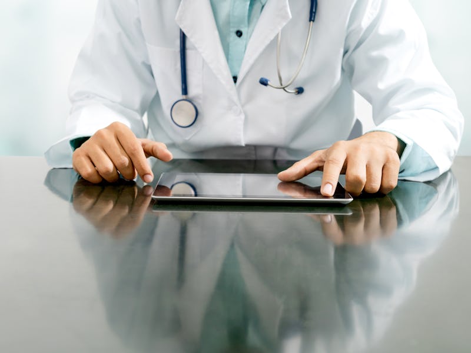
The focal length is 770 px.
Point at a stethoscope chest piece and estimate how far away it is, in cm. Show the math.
Pixel: (183, 113)
Edge pixels: (179, 99), (188, 127)
Apparent size = √((188 - 179)² + (127 - 99)²) = 29 px
Real size ≈ 4.6 cm
Distance from the camera = focal length × real size / apparent size = 770 × 4.6 / 29 = 122.1 cm
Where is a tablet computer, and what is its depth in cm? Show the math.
Pixel: (244, 189)
Edge pixels: (156, 186), (352, 198)
Apparent size = √((352 - 156)² + (198 - 186)²) = 196 px
Real size ≈ 23.6 cm
Distance from the camera = focal length × real size / apparent size = 770 × 23.6 / 196 = 92.7 cm
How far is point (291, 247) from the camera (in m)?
0.77
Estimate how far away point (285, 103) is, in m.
1.22
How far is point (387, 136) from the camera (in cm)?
104.0
